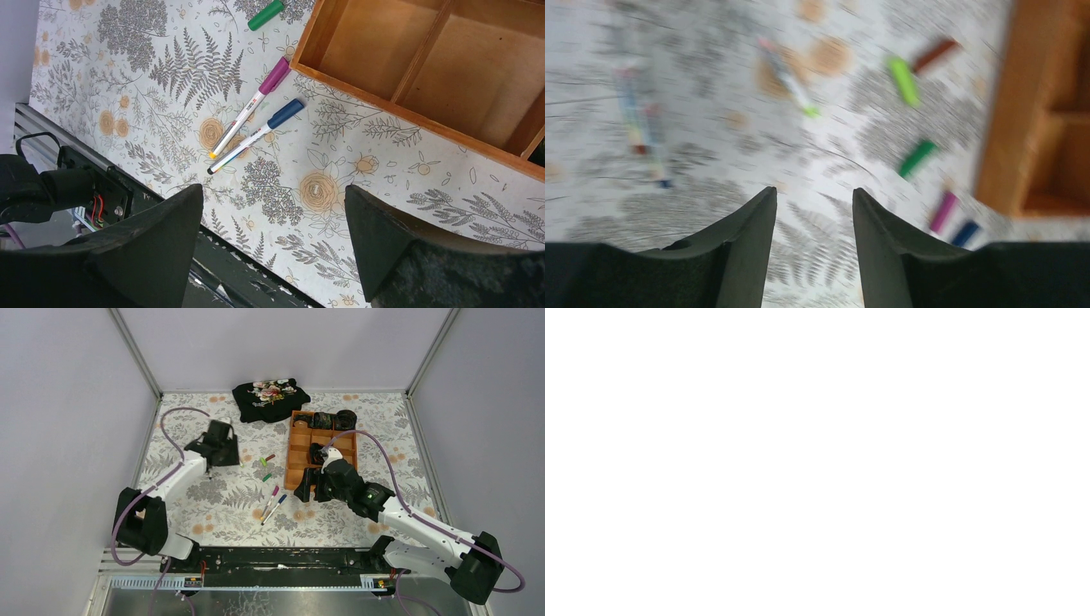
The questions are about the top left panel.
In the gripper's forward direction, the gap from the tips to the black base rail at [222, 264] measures 3.4 cm.
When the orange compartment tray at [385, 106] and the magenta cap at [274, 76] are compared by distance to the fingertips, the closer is the orange compartment tray.
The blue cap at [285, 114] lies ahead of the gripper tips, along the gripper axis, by 13.0 cm.
